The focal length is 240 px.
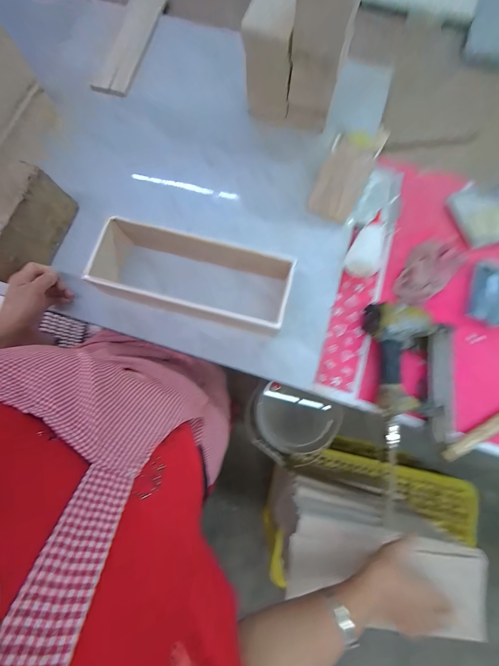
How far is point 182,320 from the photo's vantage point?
472mm

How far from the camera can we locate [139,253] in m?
0.488

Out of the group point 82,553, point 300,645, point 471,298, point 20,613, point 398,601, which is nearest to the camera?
point 20,613

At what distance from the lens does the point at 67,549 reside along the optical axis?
0.457 feet

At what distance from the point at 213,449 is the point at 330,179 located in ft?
1.866

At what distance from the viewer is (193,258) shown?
474mm

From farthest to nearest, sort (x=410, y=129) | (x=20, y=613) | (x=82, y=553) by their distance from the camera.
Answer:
(x=410, y=129) → (x=82, y=553) → (x=20, y=613)

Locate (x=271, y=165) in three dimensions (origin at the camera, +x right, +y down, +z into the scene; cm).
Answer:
(5.6, -43.5, 62.6)

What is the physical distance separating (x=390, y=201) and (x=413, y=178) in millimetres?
93

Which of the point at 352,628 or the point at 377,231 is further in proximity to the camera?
the point at 377,231

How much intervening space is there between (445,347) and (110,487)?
1.759 feet

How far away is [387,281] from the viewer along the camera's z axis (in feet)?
1.657

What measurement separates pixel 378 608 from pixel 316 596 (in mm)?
90

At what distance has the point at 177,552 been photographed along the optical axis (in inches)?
7.56

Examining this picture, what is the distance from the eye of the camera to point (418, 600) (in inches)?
13.94

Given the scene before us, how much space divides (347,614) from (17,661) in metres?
0.390

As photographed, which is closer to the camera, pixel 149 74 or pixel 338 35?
pixel 338 35

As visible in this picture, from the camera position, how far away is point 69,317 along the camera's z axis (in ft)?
1.534

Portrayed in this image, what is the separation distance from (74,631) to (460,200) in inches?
32.37

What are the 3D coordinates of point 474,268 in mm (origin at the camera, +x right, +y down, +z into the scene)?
(463, -133, 495)

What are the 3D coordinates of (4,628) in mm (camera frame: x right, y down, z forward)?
(-111, 133, 108)

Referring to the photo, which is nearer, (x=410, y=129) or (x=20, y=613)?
(x=20, y=613)

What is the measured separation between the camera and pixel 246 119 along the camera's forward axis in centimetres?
63.7
